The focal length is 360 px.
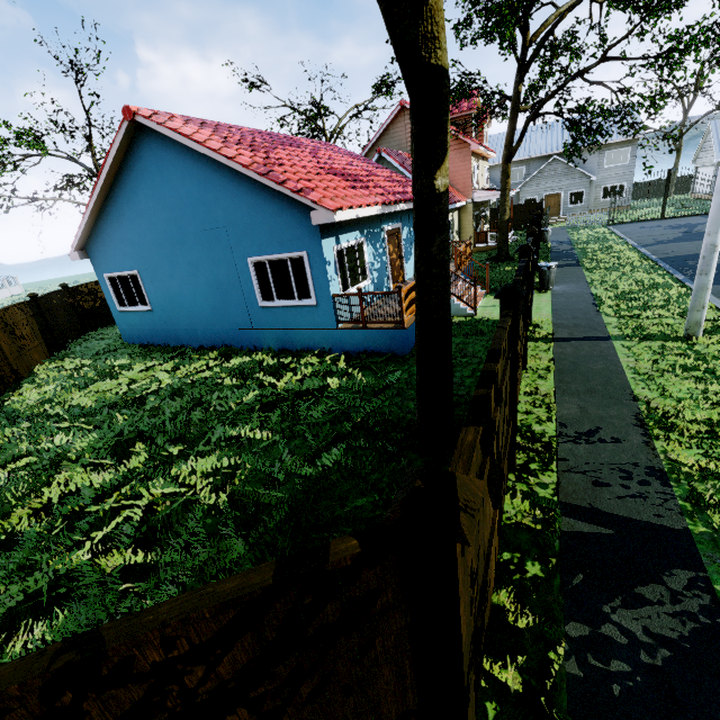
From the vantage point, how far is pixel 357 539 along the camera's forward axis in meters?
1.47

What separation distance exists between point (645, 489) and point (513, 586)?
90.5 inches

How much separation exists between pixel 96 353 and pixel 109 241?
4.32 m

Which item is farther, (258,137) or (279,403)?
(258,137)

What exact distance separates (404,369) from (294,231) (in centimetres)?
449

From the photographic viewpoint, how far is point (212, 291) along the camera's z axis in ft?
37.0

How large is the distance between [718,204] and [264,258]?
10.1m

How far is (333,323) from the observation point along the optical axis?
9805mm

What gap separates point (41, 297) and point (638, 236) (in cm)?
3139

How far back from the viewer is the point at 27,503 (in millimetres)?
5770

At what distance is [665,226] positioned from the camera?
79.3 feet

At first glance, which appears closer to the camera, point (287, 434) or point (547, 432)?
point (547, 432)

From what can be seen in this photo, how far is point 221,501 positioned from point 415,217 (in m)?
4.75

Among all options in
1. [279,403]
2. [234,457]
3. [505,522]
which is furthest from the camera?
[279,403]

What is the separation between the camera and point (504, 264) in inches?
728

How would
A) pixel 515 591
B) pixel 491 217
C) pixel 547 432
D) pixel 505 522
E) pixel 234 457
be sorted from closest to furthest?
pixel 515 591 < pixel 505 522 < pixel 547 432 < pixel 234 457 < pixel 491 217

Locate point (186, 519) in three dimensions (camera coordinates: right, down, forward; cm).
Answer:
(-241, 221, 499)

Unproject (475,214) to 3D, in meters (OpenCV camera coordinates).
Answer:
(7.82, -9.88, 24.41)

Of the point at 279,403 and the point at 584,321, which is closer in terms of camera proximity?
the point at 279,403

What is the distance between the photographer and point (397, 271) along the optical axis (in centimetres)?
1382

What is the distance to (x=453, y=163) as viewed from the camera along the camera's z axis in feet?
74.8

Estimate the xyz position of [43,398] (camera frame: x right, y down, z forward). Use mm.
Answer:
(-8921, 1093, 10141)

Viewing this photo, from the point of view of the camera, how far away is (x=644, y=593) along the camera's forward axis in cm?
341
